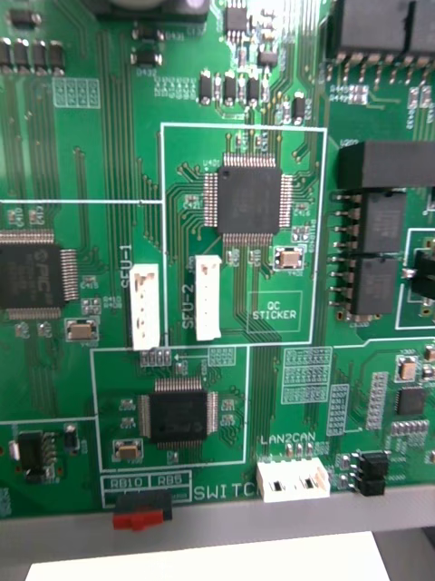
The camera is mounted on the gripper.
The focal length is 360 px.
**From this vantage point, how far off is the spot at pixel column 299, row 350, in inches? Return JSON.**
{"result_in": 2.5}

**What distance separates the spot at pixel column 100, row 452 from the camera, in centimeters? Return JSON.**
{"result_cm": 6.3}

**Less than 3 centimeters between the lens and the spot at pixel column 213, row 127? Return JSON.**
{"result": false}

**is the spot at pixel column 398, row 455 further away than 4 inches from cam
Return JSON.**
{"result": false}

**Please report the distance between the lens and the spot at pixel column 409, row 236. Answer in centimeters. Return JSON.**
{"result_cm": 6.0}

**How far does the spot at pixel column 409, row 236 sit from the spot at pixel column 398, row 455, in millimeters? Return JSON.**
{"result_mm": 44}

